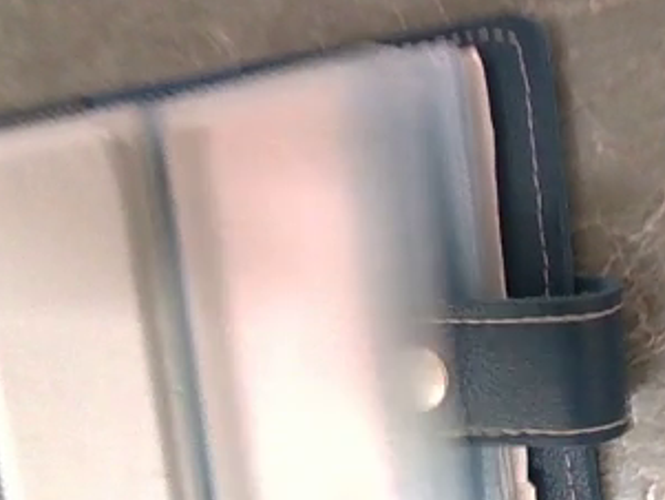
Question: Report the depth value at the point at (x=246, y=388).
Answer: About 16.0 cm.

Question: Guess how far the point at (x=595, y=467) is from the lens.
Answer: About 13.2 cm.

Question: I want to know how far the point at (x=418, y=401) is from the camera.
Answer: About 13.5 cm.

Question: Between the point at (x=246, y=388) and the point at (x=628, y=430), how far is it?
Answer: About 6.8 cm.

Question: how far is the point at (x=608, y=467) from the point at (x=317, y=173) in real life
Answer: About 6.7 cm.

